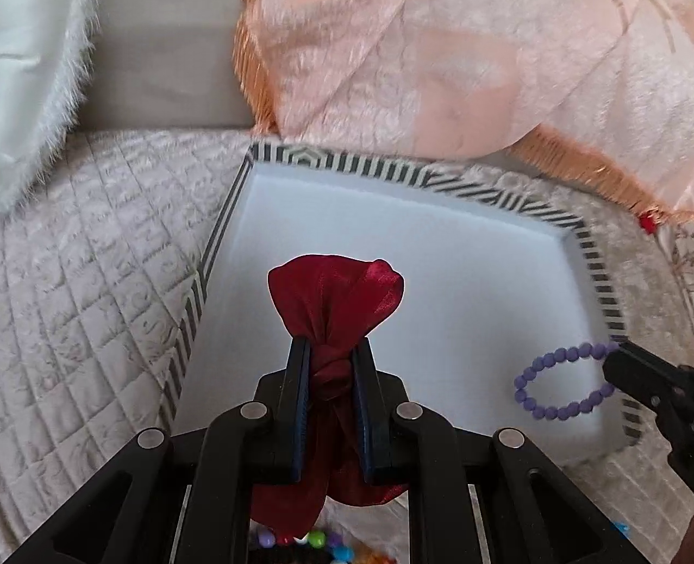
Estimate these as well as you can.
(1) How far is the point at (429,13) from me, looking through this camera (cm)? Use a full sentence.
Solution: In camera coordinates, the point at (429,13) has a depth of 22.8 centimeters.
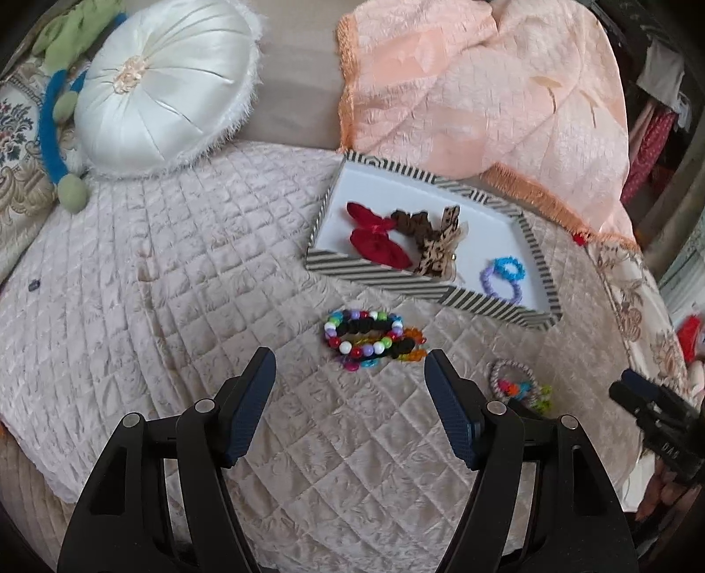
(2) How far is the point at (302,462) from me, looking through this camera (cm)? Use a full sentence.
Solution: In camera coordinates, the point at (302,462) has a depth of 17.1 centimeters.
